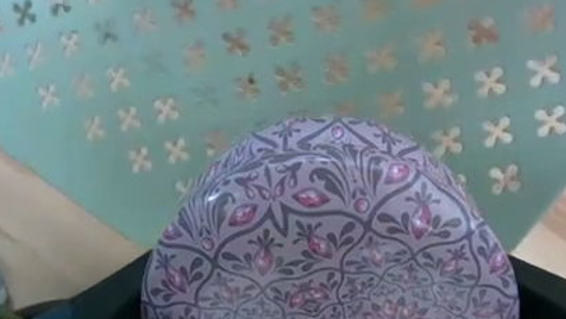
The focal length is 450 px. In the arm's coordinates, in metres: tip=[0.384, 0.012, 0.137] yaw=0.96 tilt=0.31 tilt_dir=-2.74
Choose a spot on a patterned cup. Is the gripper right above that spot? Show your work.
Patterned cup: pixel (331, 312)
Going straight down, the gripper lands at: (327, 265)
Error right in the image ≈ 0.007 m
Error up in the image ≈ 0.005 m, ignoring height (the point only appears below the landing spot because of the viewpoint)
Image right, in the arm's axes = (cos(yaw), sin(yaw)) = (cos(0.96), sin(0.96)) = (0.574, 0.819)
Image up, in the arm's axes = (-sin(yaw), cos(yaw)) = (-0.819, 0.574)
Move = error right · image right + error up · image up = 0.007 · (0.574, 0.819) + 0.005 · (-0.819, 0.574) = (0.000, 0.009) m
Target = tip + move = (0.384, 0.012) + (0.000, 0.009) = (0.384, 0.021) m
Distance to move = √(0.000² + 0.009²) = 0.009 m
Lined up (within 0.02 m)? 0.009 < 0.02, so yes
